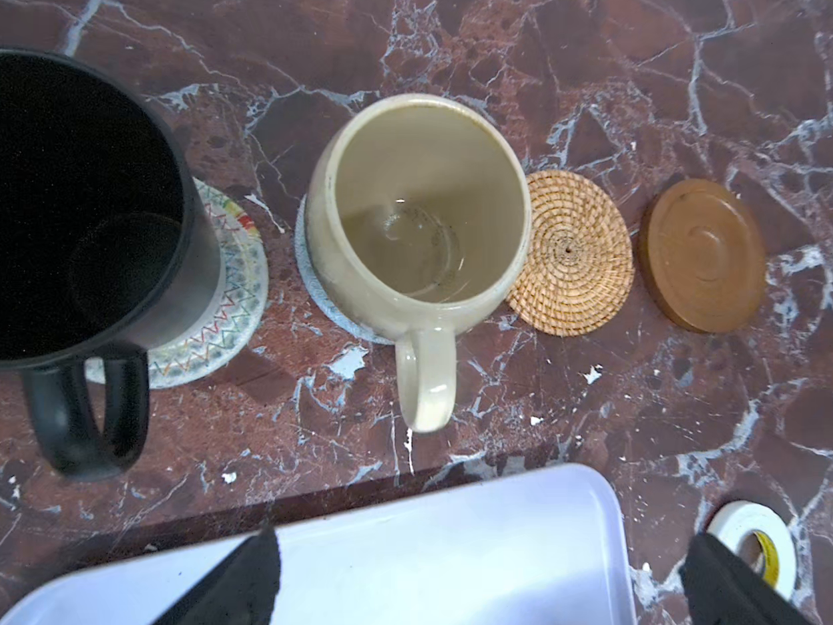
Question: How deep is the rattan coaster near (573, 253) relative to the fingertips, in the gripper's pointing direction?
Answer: 0.22 m

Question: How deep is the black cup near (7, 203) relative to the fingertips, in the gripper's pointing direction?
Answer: 0.11 m

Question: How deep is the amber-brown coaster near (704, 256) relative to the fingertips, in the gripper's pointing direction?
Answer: 0.25 m

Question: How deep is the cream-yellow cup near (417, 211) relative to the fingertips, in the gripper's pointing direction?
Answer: 0.20 m

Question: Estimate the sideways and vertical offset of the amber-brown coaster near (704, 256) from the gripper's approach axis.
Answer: Right by 0.17 m and down by 0.03 m

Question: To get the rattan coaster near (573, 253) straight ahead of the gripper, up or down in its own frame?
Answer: Down

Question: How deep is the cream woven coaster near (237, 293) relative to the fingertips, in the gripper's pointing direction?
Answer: 0.15 m

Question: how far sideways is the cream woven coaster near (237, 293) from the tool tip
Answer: Left by 0.12 m

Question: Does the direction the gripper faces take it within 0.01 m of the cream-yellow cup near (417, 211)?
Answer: No

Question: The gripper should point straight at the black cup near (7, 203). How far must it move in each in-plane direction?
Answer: Left by 0.18 m and up by 0.04 m

